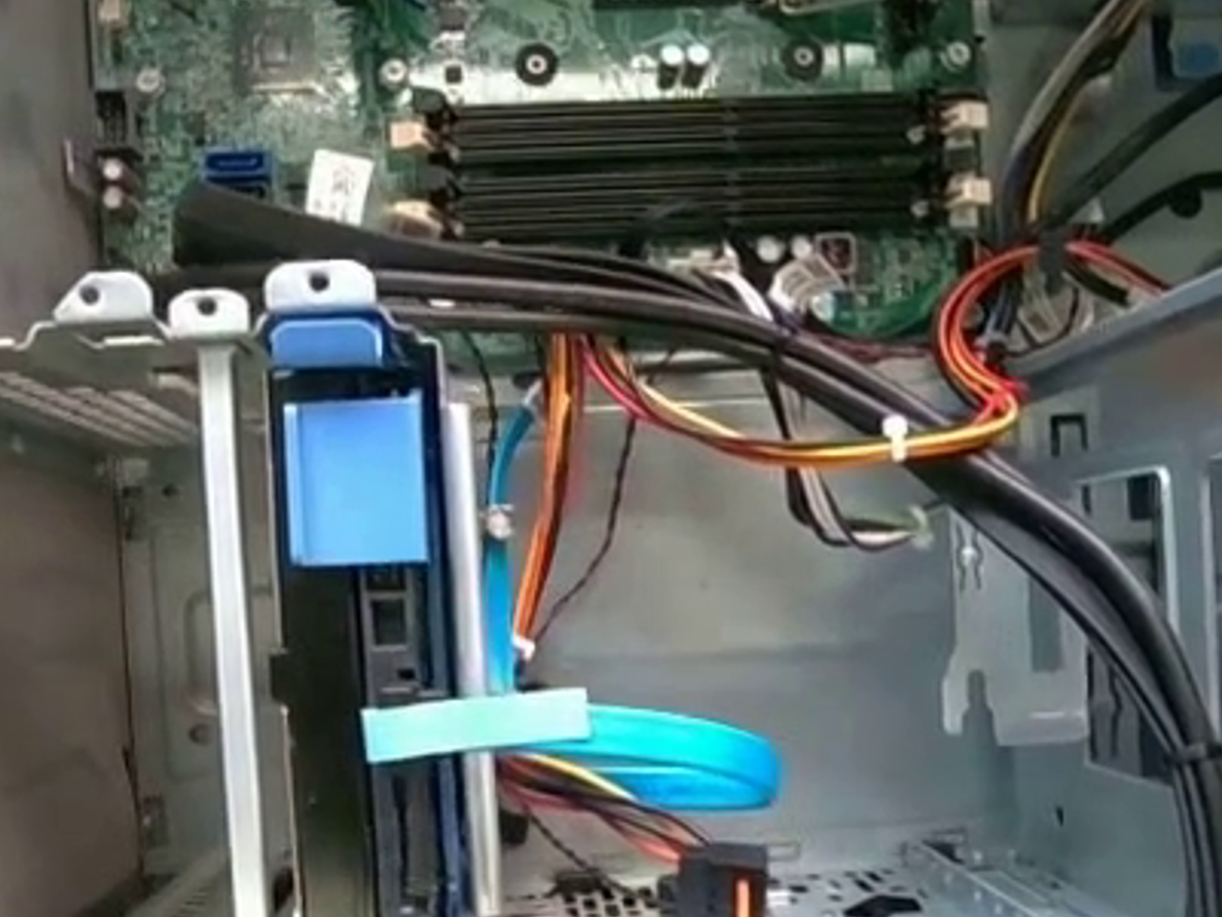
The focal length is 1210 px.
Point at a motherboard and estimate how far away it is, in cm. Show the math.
Pixel: (484, 53)
Edge pixels: (99, 102), (939, 102)
Apparent span = 939 - 99 = 840 px
Real span ≈ 22.6 cm
Depth = focal length * real span / apparent span = 1210 * 22.6 / 840 = 32.6 cm
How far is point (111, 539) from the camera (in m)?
0.34
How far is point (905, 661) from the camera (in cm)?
36.1
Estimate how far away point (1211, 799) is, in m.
0.22
